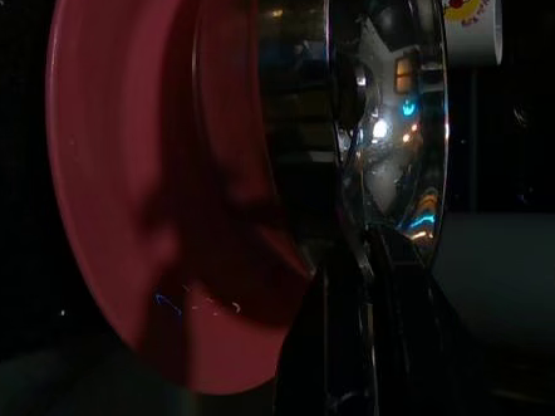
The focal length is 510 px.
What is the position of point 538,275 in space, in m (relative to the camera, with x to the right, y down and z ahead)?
(0.209, 0.054, 0.391)

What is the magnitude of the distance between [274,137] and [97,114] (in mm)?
51

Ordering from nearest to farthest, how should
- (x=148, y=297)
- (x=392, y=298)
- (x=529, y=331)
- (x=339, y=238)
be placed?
(x=392, y=298) → (x=339, y=238) → (x=148, y=297) → (x=529, y=331)

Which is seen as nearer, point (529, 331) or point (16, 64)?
point (16, 64)

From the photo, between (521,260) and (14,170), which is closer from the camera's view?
(14,170)

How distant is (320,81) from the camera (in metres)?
0.118

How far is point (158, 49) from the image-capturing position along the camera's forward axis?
0.170 metres

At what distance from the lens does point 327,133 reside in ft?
0.387

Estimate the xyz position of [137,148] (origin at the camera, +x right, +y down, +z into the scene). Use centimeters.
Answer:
(-4.3, -1.9, 15.8)

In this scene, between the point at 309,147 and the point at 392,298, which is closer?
the point at 392,298

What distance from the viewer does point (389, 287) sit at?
0.280 ft

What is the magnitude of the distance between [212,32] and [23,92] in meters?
0.053

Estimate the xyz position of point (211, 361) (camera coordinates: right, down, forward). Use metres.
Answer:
(-0.023, 0.053, 0.184)

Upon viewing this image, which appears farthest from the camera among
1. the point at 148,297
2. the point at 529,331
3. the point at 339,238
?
the point at 529,331

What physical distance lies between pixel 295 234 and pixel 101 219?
5.4 cm

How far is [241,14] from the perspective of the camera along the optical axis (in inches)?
5.18

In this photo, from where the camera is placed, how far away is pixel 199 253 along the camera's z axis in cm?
18.2

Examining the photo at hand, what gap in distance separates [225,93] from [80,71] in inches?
1.47

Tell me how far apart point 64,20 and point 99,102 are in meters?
0.024

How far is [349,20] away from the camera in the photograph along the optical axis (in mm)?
200

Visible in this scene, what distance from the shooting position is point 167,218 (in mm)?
169

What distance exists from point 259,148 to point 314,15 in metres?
0.037

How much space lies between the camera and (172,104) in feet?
0.563
